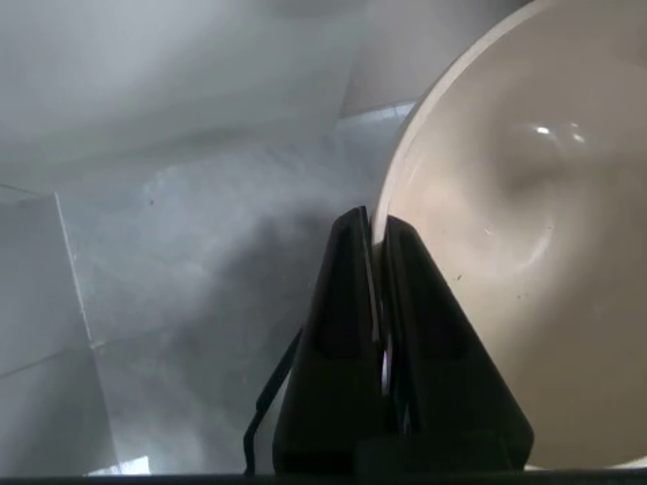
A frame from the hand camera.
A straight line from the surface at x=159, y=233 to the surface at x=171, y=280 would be 74 mm long.
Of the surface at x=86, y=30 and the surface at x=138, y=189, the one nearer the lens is the surface at x=86, y=30.
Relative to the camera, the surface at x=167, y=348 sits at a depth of 690 mm.
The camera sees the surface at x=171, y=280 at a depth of 677 mm.
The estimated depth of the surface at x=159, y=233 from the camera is 666 mm.
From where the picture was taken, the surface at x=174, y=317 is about 684 mm away.
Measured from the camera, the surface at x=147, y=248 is 668 mm away.
